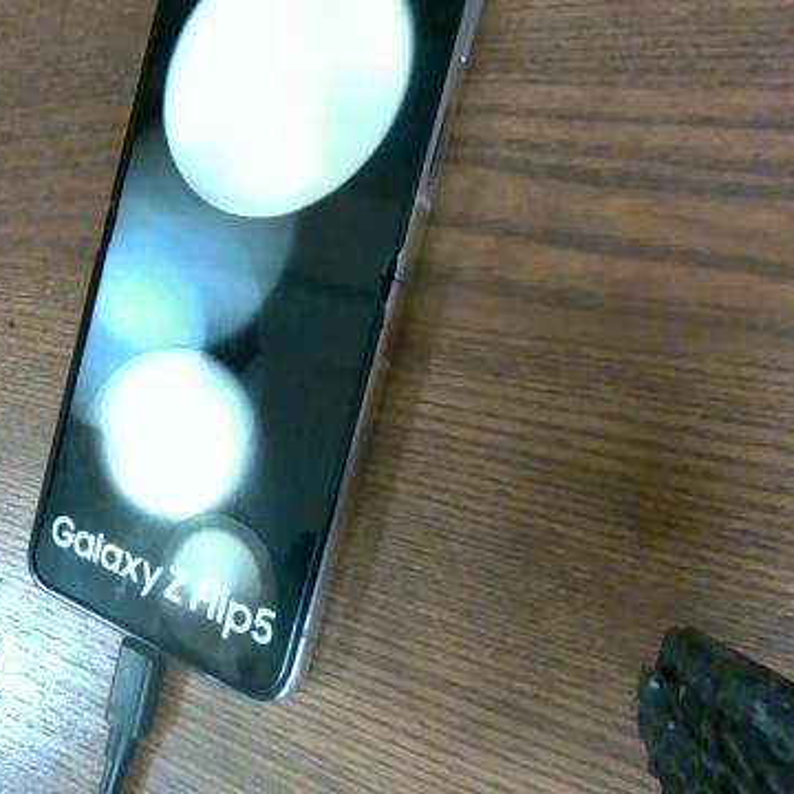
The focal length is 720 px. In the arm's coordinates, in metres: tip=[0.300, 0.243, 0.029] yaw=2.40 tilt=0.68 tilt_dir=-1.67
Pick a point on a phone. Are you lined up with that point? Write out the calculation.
Phone: pixel (301, 89)
Where the gripper would land, going straight down: (410, 606)
Gap right in the image ≈ -0.020 m
Gap up in the image ≈ 0.100 m
Image right, in the arm's axes = (cos(yaw), sin(yaw)) = (cos(2.40), sin(2.40)) = (-0.737, 0.675)
Image up, in the arm's axes = (-sin(yaw), cos(yaw)) = (-0.675, -0.737)
Move = gap right · image right + gap up · image up = -0.020 · (-0.737, 0.675) + 0.100 · (-0.675, -0.737) = (-0.053, -0.087) m
Goal = tip + move = (0.300, 0.243) + (-0.053, -0.087) = (0.247, 0.156) m
Distance to move = √((-0.053)² + (-0.087)²) = 0.102 m
Lined up (within 0.02 m)? 0.102 ≥ 0.02, so no
